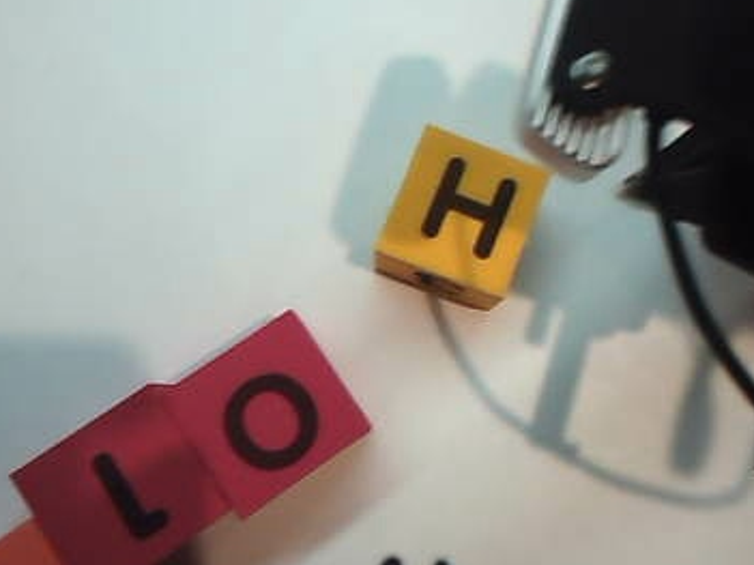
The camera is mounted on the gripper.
From where this photo was taken, how far away is the red block at column 267, row 411? Round it.
It's roughly 33 cm from the lens.
In this image, is the red block at column 267, row 411 narrower than 7.1 cm? Write 1 for yes and 0 for no.
1
